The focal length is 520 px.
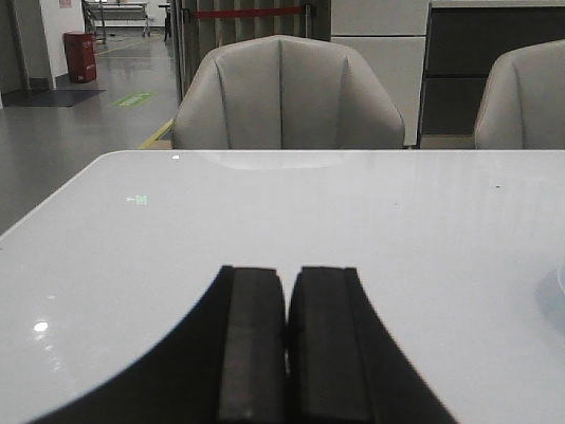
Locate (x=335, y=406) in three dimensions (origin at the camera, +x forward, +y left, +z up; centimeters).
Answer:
(7.4, -0.8, -2.7)

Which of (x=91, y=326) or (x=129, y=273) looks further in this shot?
(x=129, y=273)

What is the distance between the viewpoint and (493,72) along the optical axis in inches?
41.42

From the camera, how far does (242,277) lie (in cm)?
11.0

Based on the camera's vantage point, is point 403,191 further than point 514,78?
No

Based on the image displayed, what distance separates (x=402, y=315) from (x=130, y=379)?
0.400 meters

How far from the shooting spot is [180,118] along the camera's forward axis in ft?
3.493

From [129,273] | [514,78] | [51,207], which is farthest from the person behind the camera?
[514,78]

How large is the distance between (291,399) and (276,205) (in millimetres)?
602

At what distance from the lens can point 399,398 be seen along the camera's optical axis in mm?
77

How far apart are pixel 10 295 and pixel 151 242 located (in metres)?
0.149

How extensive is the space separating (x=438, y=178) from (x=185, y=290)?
0.442 m

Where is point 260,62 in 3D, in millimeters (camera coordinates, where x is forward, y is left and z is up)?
(1154, 49, 336)

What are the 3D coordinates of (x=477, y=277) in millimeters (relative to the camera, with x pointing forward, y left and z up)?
(506, -189, -63)

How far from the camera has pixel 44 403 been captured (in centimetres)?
36.5

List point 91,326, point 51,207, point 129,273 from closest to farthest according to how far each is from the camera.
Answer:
1. point 91,326
2. point 129,273
3. point 51,207

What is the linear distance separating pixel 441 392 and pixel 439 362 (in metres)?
0.032

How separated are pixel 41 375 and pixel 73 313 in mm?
80

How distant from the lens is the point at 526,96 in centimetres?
103.0

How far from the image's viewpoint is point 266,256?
1.809 feet

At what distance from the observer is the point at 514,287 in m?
0.491

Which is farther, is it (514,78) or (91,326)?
(514,78)

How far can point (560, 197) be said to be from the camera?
2.272 feet
